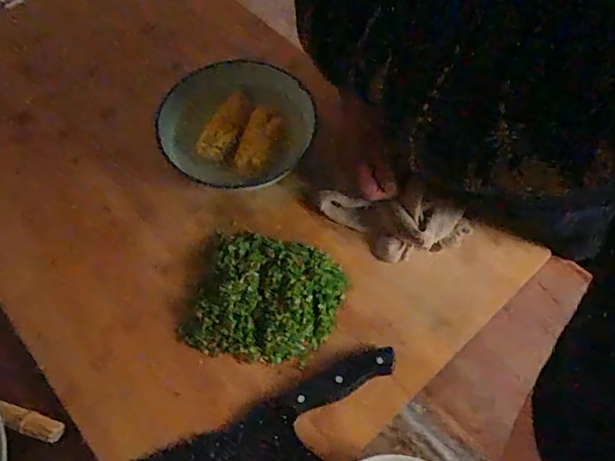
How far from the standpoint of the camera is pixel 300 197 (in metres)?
0.585

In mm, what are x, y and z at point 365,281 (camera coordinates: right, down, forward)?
(65, 56, 557)

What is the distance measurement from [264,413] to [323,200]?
0.241 metres

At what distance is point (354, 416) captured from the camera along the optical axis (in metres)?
0.489

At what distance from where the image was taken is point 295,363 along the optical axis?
497mm

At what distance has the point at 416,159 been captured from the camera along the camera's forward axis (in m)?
0.557

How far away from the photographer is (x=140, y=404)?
48.2cm

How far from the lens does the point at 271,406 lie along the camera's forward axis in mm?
480

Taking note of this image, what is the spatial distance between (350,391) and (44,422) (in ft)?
0.965

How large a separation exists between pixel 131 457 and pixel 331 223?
1.024 ft

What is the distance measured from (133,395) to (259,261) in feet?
0.593

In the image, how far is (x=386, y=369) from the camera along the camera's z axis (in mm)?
486

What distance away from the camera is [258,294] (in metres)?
0.512

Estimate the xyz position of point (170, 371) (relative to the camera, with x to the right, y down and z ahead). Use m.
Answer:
(-0.137, 0.141, 0.498)

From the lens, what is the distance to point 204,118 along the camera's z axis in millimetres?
579

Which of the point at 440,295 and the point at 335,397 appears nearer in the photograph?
the point at 335,397

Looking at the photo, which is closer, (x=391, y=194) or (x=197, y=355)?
(x=197, y=355)

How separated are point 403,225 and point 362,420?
0.206m

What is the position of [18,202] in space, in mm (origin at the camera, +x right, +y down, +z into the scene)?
(-341, -33, 583)

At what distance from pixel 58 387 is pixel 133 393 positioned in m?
0.072

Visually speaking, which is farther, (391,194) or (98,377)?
(391,194)
